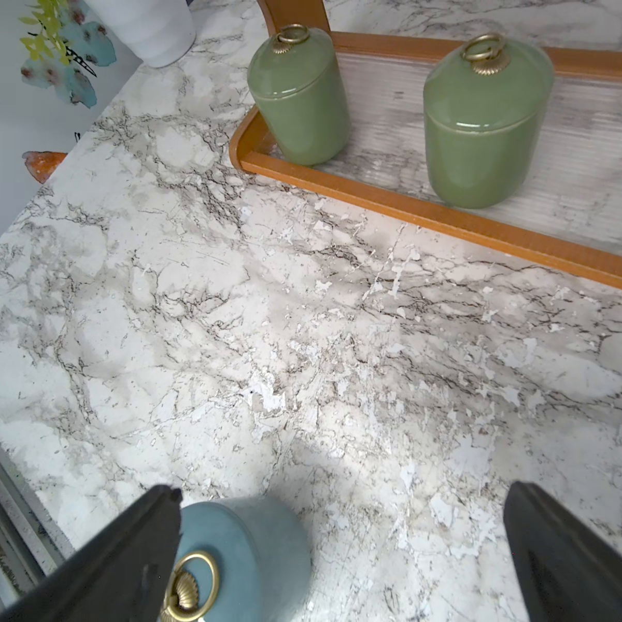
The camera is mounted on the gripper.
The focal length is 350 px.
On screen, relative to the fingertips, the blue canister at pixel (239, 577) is lower.
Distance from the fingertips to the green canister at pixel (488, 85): 21.7 cm.
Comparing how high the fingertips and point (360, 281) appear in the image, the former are lower.
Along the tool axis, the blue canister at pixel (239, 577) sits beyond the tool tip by 3.0 cm.
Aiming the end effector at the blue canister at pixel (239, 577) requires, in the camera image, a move down.
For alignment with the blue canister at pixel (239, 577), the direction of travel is left.
